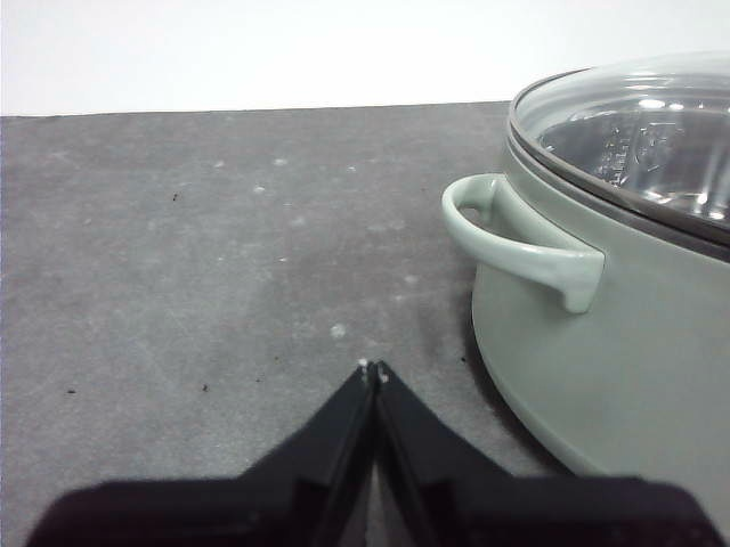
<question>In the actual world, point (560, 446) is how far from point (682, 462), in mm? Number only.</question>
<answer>50</answer>
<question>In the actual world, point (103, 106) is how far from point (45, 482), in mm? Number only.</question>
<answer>599</answer>
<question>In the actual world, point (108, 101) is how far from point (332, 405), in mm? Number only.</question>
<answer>731</answer>
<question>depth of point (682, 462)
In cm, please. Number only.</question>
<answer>17.5</answer>
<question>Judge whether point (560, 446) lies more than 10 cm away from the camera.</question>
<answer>yep</answer>
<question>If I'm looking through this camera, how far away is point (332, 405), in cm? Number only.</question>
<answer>10.5</answer>
